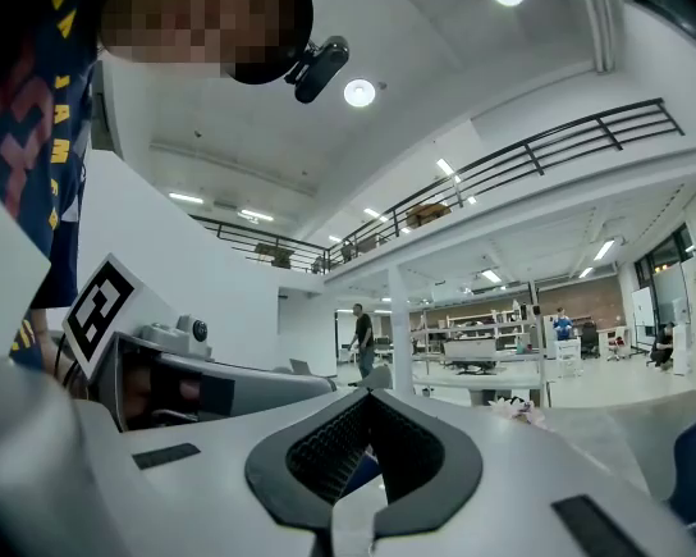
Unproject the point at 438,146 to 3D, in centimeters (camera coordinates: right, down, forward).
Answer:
(203.4, -317.6, 385.1)

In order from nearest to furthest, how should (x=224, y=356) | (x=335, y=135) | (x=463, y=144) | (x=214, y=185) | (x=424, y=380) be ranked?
(x=224, y=356) < (x=424, y=380) < (x=463, y=144) < (x=335, y=135) < (x=214, y=185)

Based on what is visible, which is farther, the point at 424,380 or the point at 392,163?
the point at 392,163

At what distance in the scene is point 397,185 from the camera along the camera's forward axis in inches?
207.66

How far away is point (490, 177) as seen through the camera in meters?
2.28

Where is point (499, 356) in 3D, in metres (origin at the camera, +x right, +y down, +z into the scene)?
(1.858, 0.942, 1.841)

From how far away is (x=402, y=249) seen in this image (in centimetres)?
324.0

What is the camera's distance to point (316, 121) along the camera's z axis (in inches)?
154.21

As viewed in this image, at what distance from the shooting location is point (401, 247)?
3232mm

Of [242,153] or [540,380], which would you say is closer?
[540,380]

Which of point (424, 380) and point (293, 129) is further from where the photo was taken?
point (293, 129)

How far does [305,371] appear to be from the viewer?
1244 mm

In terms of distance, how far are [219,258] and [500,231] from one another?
3.75 meters

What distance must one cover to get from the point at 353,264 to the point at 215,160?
191.61 inches

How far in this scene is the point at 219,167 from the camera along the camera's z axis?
15.633 ft

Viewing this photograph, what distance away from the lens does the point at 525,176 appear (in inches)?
74.52

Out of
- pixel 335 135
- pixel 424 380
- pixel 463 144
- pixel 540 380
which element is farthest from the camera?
pixel 335 135

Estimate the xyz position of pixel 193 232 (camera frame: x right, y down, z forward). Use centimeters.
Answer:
(-207.0, -64.5, 226.7)

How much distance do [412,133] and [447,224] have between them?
2.40 meters

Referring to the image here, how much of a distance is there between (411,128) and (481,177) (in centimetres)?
191.4

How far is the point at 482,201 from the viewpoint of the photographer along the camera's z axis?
2.11m

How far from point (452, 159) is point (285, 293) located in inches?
227.34

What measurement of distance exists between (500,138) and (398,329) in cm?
368.5
